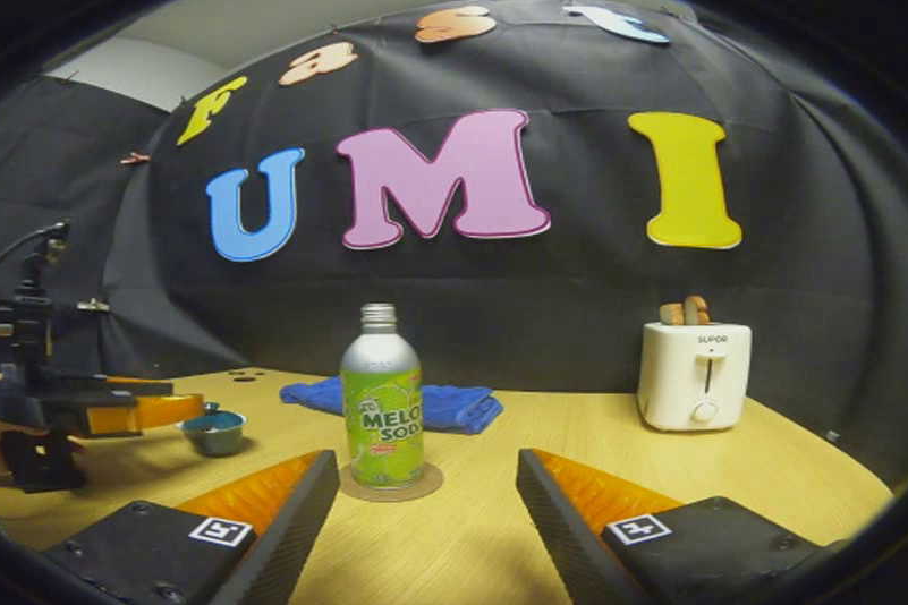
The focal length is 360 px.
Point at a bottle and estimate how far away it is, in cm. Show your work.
Position in the image: (381, 359)
Edge pixels: (343, 398), (419, 395)
Apparent size = sqrt((419 - 343)^2 + (398 - 395)^2) = 76 px
Physical size ≈ 5.9 cm
Depth = focal length * physical size / apparent size = 360 * 5.9 / 76 = 27.9 cm
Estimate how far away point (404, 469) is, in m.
0.28
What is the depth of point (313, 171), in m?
0.65
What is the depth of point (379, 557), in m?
0.18
